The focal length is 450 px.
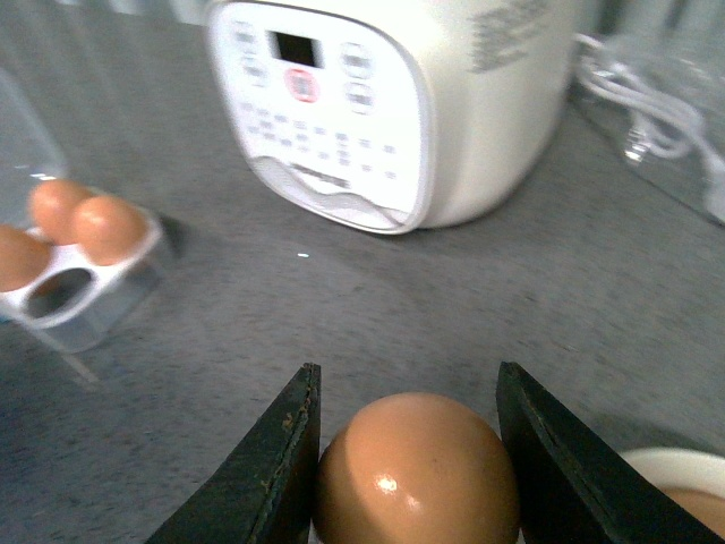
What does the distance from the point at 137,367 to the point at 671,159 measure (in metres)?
0.39

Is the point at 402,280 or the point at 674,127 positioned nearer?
the point at 402,280

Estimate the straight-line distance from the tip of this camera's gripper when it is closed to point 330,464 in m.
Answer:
0.02

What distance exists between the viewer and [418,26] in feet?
0.62

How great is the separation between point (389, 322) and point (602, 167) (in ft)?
0.71

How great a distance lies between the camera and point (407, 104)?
0.690 ft

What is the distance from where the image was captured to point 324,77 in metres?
0.22

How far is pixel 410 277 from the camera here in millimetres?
292

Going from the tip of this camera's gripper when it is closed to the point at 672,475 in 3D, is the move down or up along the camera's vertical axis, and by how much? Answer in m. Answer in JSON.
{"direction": "down", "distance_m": 0.051}

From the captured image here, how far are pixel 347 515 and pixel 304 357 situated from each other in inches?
7.25

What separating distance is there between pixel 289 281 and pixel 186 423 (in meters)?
0.11

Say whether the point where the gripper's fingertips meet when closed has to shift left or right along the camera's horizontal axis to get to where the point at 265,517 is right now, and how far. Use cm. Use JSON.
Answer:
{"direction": "left", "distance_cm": 2.1}

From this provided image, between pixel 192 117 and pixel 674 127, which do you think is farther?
pixel 192 117

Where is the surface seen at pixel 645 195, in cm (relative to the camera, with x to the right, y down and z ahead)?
(20.2, -5.9, 32.1)

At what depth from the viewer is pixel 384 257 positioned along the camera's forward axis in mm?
306

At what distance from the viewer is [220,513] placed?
6.0 centimetres

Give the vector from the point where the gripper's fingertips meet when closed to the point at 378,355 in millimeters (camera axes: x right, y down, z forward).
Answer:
(1, 22, 158)

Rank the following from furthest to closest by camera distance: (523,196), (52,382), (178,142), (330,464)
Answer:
(178,142) > (523,196) > (52,382) > (330,464)

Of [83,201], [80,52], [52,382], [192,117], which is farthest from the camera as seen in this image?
[80,52]

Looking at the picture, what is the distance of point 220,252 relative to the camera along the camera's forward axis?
0.33 meters

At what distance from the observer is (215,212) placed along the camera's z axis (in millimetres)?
356

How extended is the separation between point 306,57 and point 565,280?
0.649 ft

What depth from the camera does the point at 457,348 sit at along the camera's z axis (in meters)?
0.26

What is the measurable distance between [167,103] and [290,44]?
13.08 inches

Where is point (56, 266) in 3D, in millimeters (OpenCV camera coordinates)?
(-201, -7, 292)

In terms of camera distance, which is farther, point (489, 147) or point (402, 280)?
point (402, 280)

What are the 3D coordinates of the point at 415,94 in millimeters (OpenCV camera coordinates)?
(23, -83, 204)
